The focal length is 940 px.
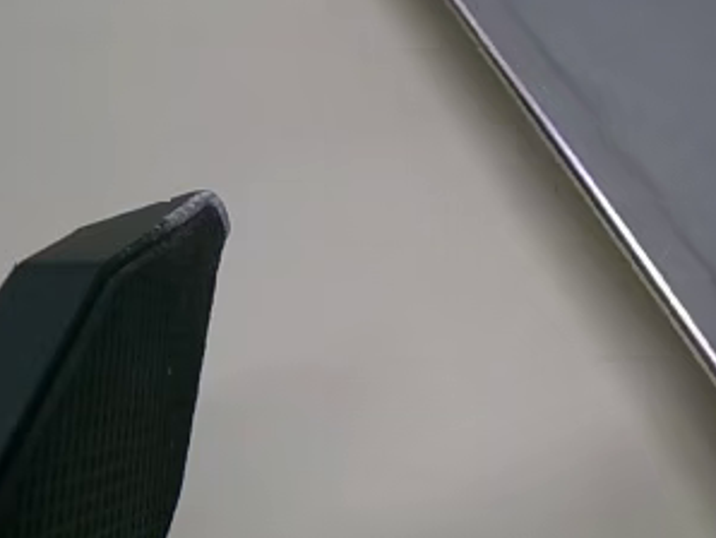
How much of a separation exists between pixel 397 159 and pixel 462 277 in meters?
0.034

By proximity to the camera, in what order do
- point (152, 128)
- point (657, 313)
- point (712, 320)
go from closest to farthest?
point (712, 320)
point (657, 313)
point (152, 128)

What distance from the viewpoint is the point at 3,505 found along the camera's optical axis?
6.2 cm

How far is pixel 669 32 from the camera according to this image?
0.234m

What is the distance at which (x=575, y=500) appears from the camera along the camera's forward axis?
0.522 feet

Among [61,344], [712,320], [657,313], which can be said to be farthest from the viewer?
[657,313]

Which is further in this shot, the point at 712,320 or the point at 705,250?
the point at 705,250

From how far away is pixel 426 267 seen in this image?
18.8 cm

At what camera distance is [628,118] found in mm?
213

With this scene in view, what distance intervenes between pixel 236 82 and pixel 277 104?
0.039ft

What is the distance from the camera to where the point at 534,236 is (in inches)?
7.59

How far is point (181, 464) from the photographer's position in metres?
0.090

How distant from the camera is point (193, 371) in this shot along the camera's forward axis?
94 mm

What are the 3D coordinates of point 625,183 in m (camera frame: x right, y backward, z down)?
(0.051, -0.174, -0.016)

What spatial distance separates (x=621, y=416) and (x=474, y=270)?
41 millimetres

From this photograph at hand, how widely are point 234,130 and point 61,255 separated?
13.3cm

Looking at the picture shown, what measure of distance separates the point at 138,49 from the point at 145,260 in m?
0.156

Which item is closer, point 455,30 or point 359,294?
point 359,294

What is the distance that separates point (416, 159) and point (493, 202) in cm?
2.0

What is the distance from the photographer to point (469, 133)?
21.1 centimetres

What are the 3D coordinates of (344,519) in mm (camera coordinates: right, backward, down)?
(-2, -157, 40)

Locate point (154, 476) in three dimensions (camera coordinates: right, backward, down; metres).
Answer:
(-0.016, -0.083, 0.017)

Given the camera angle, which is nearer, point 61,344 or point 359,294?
point 61,344
